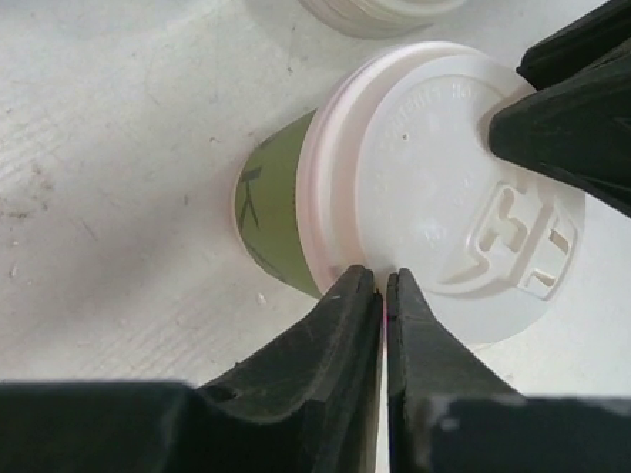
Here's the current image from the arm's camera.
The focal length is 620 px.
Q: Does the white lid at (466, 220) appear somewhere other than right of the photo's centre?
A: no
Q: Were the lidless green cup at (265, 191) moved across to the gripper's other side, would it appear left of the gripper in the image?
A: no
Q: Which side of centre, right or left, is the only one the white lid is present in?
A: right
Q: A gripper heading camera-left to come level with the lidless green cup halts here. Which error is this, stopped short or overshot?
A: stopped short
